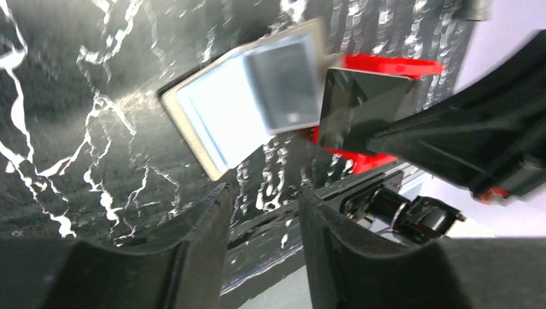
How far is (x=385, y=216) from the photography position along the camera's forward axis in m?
0.505

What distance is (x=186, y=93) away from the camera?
228 mm

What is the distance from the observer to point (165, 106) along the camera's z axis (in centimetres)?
22.8

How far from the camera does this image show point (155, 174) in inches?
9.76

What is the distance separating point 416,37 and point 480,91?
1.008ft

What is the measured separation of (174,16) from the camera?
8.16 inches

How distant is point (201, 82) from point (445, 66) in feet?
1.693

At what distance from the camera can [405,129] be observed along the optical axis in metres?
0.203

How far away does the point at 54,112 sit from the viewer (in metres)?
0.185

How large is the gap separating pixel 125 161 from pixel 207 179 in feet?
0.273

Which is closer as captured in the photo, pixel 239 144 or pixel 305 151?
pixel 239 144

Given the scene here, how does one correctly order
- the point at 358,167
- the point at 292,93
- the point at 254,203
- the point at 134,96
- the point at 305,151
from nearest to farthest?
the point at 134,96 < the point at 292,93 < the point at 358,167 < the point at 254,203 < the point at 305,151

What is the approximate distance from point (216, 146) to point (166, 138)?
0.047 m

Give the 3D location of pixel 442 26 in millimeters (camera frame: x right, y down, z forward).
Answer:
(296, -222, 466)

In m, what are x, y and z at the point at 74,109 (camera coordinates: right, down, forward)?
(-0.135, -0.033, 0.191)

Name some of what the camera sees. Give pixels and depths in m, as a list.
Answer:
- credit card (357, 106): 0.208 m

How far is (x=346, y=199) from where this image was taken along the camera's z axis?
19.29 inches

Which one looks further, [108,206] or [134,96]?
[108,206]
